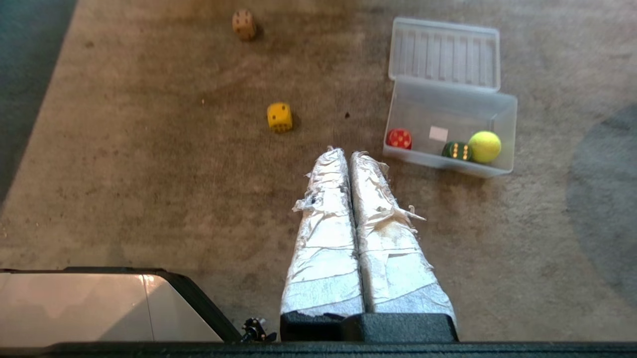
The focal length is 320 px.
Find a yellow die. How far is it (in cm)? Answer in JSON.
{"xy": [279, 113], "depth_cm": 70.5}
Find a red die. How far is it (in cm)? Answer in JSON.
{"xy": [399, 135], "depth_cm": 67.7}
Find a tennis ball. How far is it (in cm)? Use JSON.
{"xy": [485, 144], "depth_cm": 67.0}
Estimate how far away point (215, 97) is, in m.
0.775
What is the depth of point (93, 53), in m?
0.815
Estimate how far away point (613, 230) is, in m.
0.683
